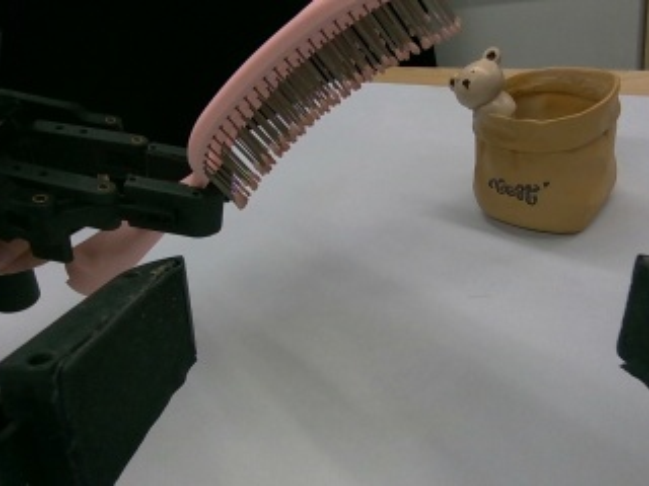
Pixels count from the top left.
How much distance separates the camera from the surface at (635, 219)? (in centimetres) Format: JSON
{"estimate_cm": 24.0}

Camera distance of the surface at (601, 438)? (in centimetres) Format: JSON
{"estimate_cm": 16.3}

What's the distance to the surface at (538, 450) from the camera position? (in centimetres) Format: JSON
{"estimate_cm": 16.9}

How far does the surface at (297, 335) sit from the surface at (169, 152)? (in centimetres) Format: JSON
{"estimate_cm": 12.6}

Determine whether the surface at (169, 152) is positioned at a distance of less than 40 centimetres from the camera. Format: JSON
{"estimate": true}

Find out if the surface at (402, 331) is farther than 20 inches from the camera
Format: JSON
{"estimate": false}

